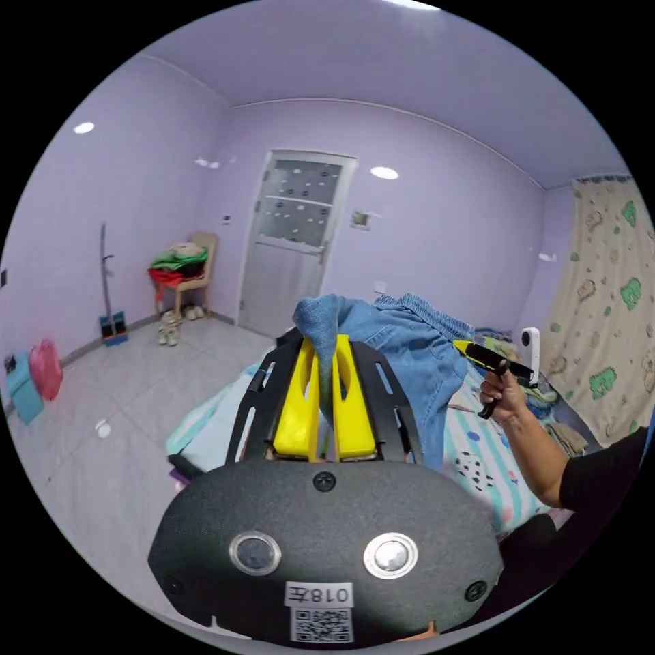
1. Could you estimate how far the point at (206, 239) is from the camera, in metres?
It's roughly 2.124 metres from the lens.
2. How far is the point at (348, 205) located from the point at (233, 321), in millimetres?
I'd say 2102 millimetres.
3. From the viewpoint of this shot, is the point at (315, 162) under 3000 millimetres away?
Yep.
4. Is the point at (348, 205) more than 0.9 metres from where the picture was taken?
Yep.
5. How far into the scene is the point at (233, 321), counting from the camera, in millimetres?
Looks like 2516 millimetres.
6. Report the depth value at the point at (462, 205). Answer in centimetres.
I'd estimate 158.4 centimetres.
